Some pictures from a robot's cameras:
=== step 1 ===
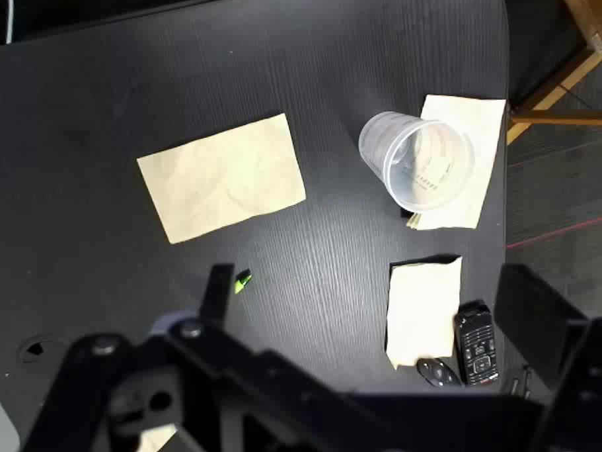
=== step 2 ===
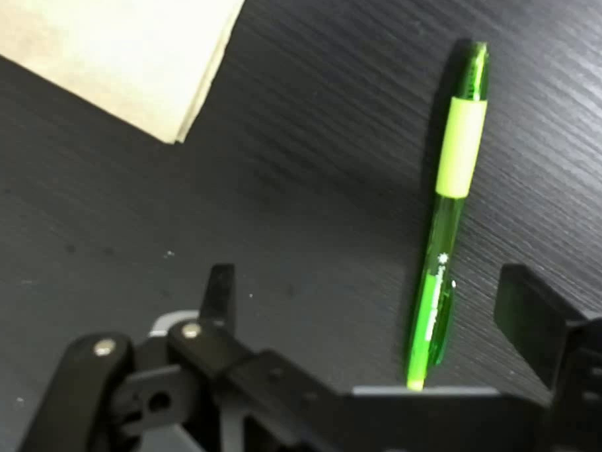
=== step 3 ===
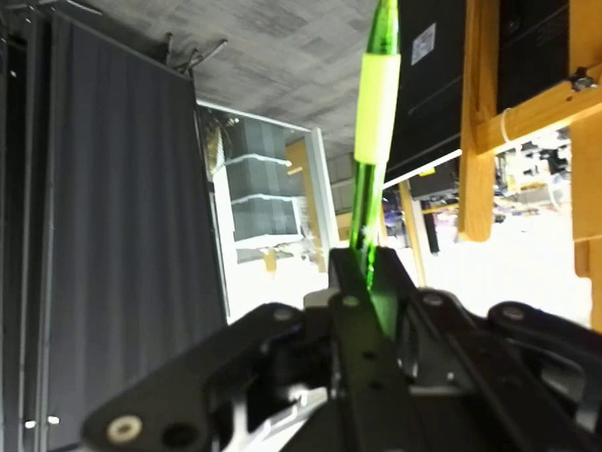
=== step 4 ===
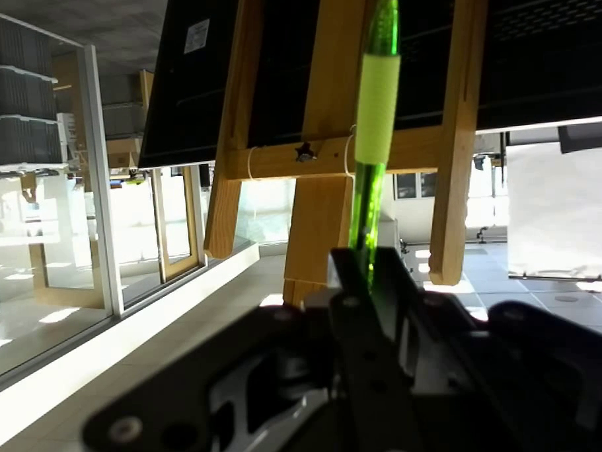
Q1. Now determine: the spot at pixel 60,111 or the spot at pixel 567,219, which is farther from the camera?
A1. the spot at pixel 60,111

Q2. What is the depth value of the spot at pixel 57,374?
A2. 302.9 cm

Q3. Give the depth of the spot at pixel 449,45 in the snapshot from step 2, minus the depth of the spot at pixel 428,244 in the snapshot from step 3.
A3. -572.4 cm

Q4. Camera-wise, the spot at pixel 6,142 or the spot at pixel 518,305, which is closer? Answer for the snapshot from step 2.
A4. the spot at pixel 518,305

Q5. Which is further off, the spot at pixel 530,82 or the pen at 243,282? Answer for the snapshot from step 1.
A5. the spot at pixel 530,82

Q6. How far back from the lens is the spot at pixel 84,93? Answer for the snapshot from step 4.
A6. 385.4 cm

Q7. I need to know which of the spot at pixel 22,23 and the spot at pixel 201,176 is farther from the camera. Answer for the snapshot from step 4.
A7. the spot at pixel 201,176

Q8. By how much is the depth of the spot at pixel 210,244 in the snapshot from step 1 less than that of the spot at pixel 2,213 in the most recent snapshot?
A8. 277.4 cm

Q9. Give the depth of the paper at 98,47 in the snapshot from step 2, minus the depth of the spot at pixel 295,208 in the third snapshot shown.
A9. -401.2 cm

